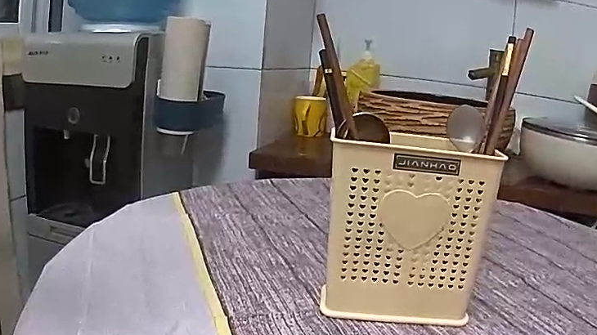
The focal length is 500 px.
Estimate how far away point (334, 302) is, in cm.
42.5
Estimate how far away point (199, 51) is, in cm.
91.9
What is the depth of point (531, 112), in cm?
136.1
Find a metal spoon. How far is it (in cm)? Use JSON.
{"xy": [468, 121], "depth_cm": 43.0}
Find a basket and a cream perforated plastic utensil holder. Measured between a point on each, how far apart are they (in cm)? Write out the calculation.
Basket: pixel (413, 113), depth: about 103.1 cm
Cream perforated plastic utensil holder: pixel (409, 202), depth: about 39.1 cm
Difference in the image plane: about 22.1 cm
Depth difference = 103.1 - 39.1 = 64.0 cm
Distance = sqrt(difference in the image plane^2 + depth difference^2) = sqrt(22.1^2 + 64.0^2) = 67.7 cm
